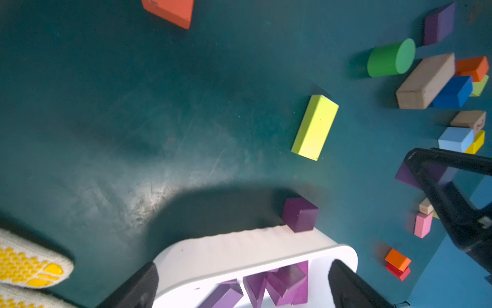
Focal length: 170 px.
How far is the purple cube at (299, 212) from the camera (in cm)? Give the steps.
Physical span ≈ 4.1 cm
Edge pixels: (294, 232), (304, 198)
Span in the image = √((304 − 294)² + (232 − 198)²) = 35 px
Distance from the camera = focal length × physical span / span in the image = 170 × 4.1 / 35 = 19.9 cm
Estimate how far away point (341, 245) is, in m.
0.185
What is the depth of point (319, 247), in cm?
18.2
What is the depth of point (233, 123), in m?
0.164
